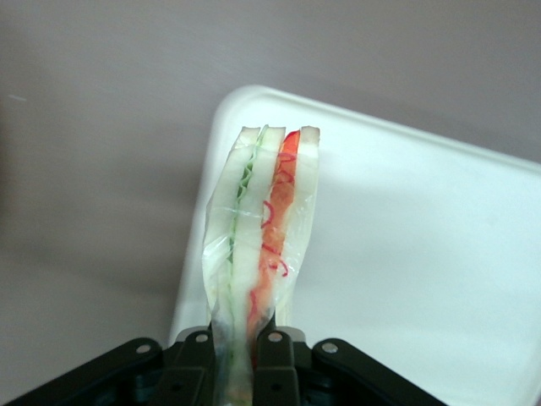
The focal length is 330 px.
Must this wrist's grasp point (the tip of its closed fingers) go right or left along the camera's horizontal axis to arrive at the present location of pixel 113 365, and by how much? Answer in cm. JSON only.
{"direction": "left", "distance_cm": 3.7}

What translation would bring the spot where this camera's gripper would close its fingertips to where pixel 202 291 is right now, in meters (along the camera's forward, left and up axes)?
(0.130, 0.051, -0.023)

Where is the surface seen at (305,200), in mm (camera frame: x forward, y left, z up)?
(140, -14, 3)

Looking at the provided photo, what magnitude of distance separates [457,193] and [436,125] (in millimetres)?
64

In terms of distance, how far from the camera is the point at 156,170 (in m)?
0.271

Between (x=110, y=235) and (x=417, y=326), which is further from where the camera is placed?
(x=417, y=326)

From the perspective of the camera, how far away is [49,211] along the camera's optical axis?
27.3 cm

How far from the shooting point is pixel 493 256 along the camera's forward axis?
308 mm

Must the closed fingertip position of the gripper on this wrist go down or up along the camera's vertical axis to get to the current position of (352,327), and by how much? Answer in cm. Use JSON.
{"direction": "down", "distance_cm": 6.4}

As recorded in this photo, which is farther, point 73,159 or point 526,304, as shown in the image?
point 526,304

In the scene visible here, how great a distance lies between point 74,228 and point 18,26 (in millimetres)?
156

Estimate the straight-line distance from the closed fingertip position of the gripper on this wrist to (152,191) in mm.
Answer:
157

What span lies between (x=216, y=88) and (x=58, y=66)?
0.393ft

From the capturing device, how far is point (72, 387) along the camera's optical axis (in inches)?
3.60

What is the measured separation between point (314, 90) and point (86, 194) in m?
0.206

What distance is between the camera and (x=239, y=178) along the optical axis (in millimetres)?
144

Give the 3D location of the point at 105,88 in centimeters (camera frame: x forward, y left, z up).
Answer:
(25.4, 13.0, 9.3)

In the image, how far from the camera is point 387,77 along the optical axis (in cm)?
26.5

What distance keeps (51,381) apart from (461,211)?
0.312 metres

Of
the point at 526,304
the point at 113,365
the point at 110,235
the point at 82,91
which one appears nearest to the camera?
the point at 113,365

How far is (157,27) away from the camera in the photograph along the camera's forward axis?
0.807 feet

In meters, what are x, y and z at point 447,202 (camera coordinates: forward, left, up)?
(0.293, -0.157, 0.004)

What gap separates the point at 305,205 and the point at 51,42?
0.791 feet

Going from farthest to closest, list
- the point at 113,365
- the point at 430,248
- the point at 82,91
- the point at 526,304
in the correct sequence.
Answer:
the point at 526,304 → the point at 430,248 → the point at 82,91 → the point at 113,365

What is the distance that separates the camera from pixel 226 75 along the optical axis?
0.257m

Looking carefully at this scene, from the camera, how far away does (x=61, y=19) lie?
0.790 feet

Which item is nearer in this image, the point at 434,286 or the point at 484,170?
the point at 484,170
